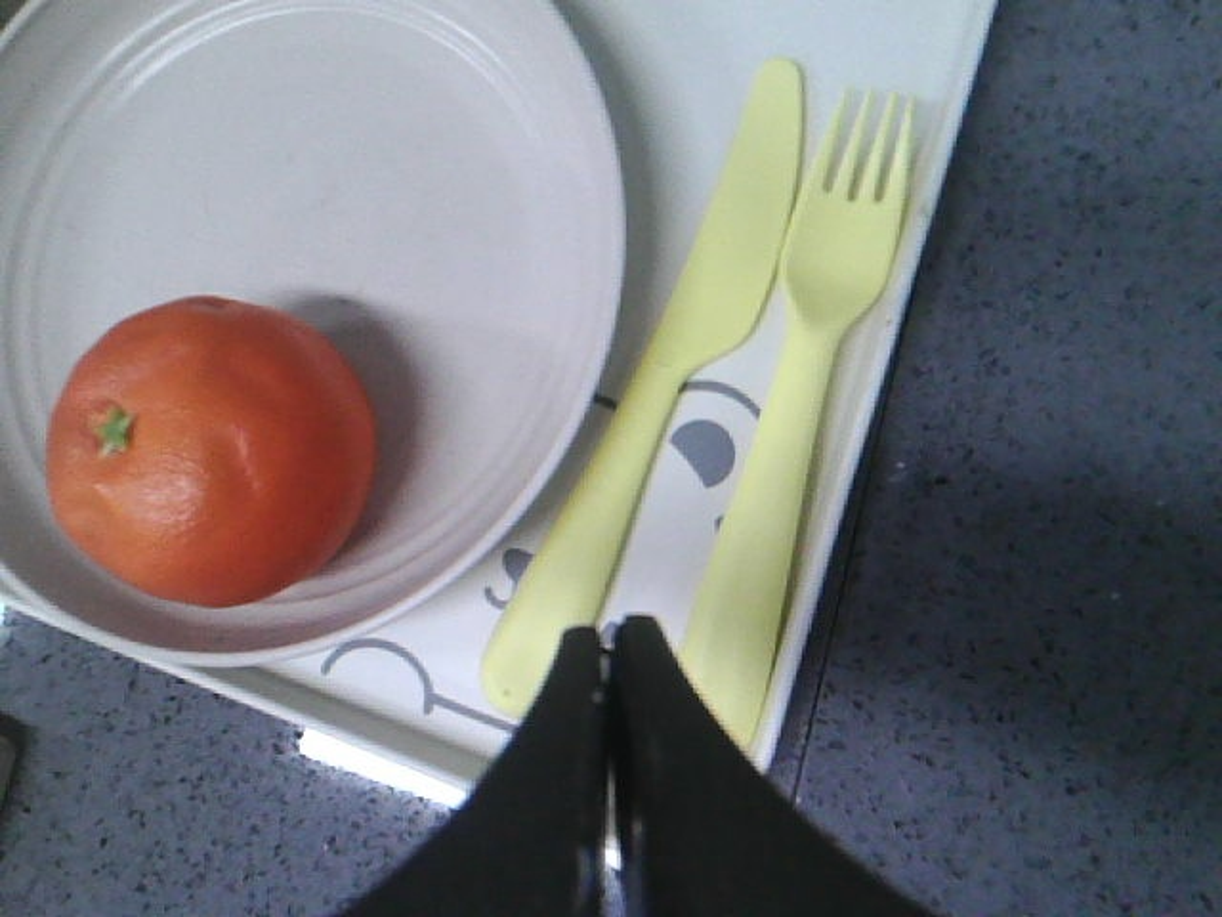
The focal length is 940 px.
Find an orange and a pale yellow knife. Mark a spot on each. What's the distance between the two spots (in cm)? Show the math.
Orange: at (210, 438), depth ~ 19.7 cm
Pale yellow knife: at (718, 297), depth ~ 23.4 cm
Difference in the image plane ~ 11.6 cm
Depth difference = 23.4 - 19.7 = 3.7 cm
Total distance = sqrt(difference in the image plane**2 + depth difference**2) = sqrt(11.6**2 + 3.7**2) = 12.2 cm
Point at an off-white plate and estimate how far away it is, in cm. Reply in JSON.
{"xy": [388, 170], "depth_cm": 26.3}
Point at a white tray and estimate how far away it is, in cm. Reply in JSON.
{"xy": [392, 692], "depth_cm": 24.1}
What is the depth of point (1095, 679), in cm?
21.2
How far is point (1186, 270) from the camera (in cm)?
21.9
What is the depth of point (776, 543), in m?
0.219
